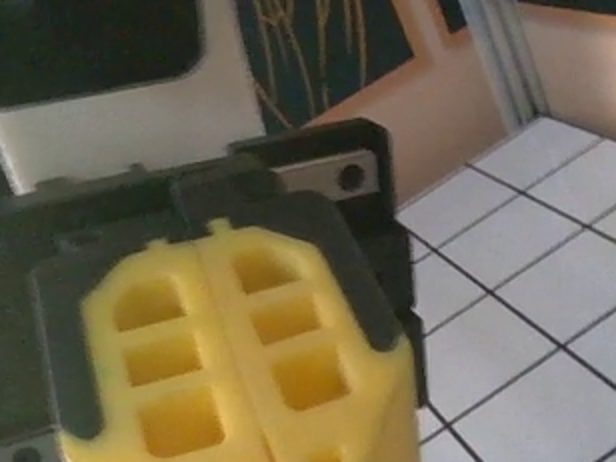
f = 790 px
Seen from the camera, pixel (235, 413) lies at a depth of 107 mm.
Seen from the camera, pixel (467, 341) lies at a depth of 609 mm.
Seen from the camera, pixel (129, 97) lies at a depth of 158 mm.
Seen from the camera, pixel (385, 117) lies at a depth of 855 mm.
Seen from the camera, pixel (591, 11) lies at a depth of 715 mm.
